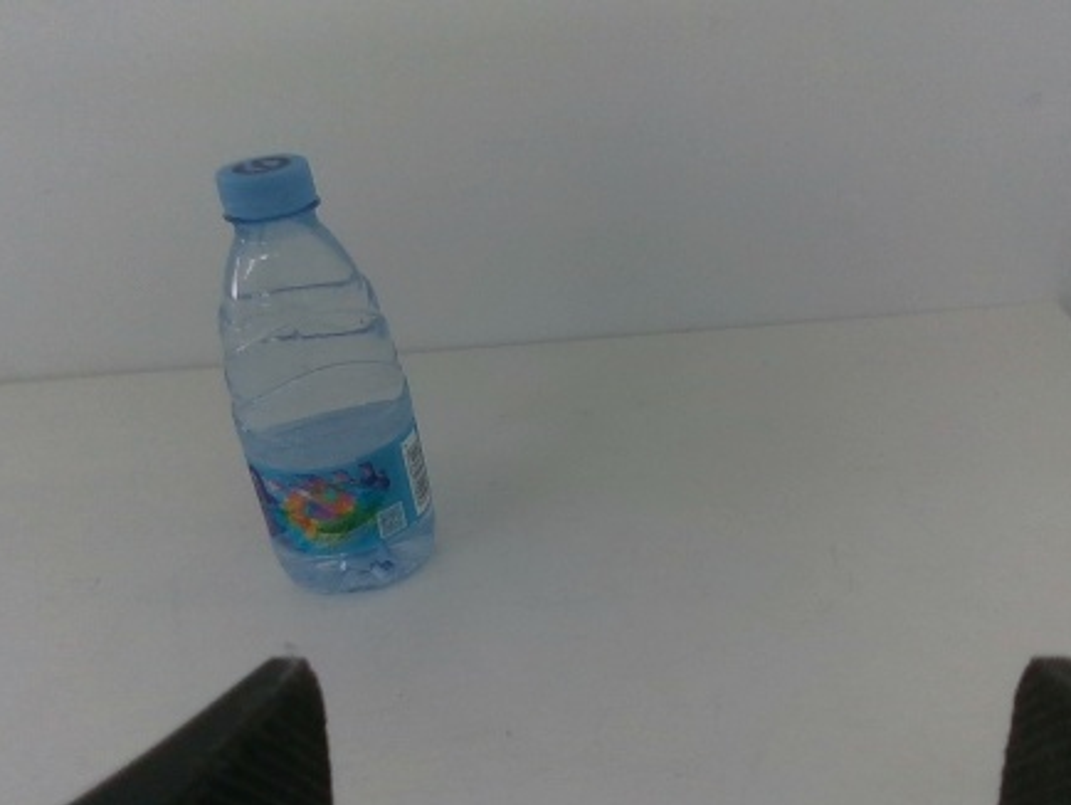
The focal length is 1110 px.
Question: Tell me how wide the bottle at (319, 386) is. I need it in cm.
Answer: Around 6.2 cm.

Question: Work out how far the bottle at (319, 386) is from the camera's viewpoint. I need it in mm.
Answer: Around 411 mm.

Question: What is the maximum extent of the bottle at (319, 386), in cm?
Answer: Around 16.8 cm.

